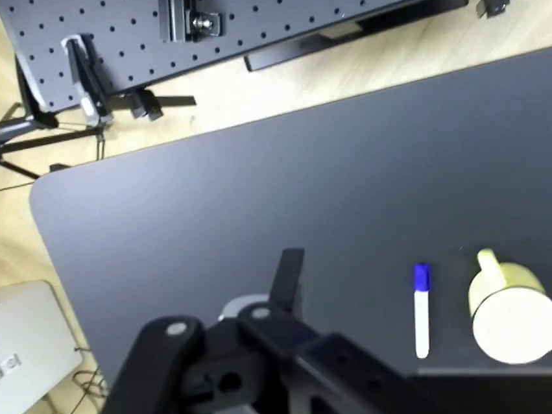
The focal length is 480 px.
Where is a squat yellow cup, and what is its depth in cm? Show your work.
Location: (514, 316)
Opposite edges: (479, 271), (539, 357)
Size in pixels = sqrt((539 - 479)^2 + (357 - 271)^2) = 105 px
Actual size ≈ 11.5 cm
Distance from the camera = focal length * actual size / size in pixels = 480 * 11.5 / 105 = 52.6 cm
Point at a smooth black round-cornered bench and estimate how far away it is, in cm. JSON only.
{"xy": [435, 176], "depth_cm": 57.3}
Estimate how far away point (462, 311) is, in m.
0.618
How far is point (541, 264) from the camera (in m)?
0.584
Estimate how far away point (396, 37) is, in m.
1.293
